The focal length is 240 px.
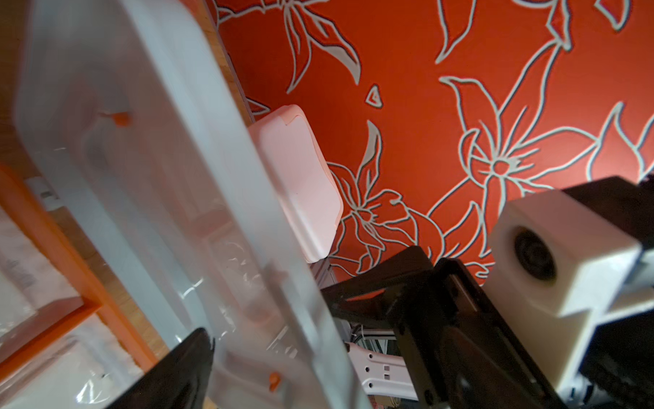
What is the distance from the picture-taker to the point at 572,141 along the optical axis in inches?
16.50

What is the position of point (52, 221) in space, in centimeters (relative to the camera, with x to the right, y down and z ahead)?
(-16.6, 0.9, 14.8)

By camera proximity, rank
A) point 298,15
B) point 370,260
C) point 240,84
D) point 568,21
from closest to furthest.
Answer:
point 568,21, point 298,15, point 240,84, point 370,260

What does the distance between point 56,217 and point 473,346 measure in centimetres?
23.4

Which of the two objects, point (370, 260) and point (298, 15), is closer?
point (298, 15)

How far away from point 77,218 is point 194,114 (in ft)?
0.515

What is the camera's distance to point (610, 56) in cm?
36.5

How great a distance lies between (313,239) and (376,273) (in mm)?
211

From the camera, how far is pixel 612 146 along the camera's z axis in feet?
1.326

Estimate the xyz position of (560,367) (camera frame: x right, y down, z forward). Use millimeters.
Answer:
(101, 67, 106)

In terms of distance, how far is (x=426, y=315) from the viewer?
0.565 feet

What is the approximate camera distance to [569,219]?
0.281ft

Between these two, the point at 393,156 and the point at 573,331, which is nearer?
the point at 573,331

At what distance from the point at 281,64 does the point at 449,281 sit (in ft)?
1.764

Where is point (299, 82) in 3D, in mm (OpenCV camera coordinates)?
(-60, -255, 541)

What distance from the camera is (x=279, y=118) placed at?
34.2 cm

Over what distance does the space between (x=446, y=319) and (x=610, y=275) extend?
9.6 cm

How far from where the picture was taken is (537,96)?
411 millimetres

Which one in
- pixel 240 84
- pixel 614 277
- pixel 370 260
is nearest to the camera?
pixel 614 277

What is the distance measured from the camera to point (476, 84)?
435 mm

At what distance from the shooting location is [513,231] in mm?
100

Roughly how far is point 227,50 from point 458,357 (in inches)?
26.71

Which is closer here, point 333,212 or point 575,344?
point 575,344
